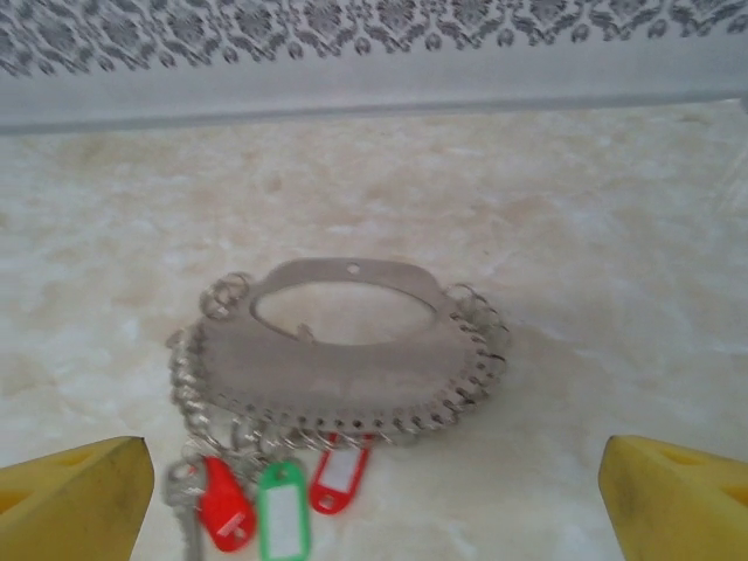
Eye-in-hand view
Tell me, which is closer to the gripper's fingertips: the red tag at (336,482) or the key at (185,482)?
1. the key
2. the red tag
2.
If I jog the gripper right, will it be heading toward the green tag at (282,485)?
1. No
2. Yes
1.
